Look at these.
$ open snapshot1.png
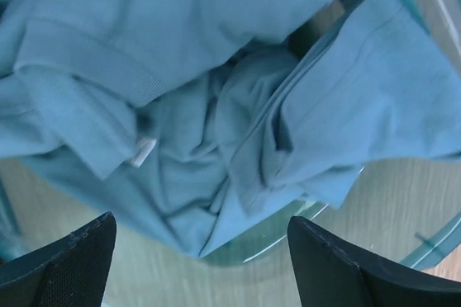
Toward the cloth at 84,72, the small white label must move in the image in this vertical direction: up.
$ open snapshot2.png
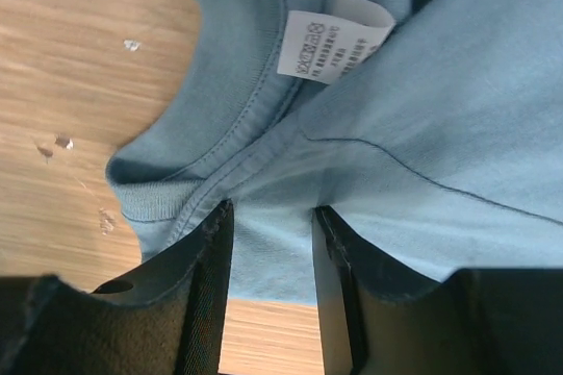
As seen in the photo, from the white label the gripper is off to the left.
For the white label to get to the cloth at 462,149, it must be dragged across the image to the right.
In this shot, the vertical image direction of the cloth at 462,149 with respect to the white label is down.
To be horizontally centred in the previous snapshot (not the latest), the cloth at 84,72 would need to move right.
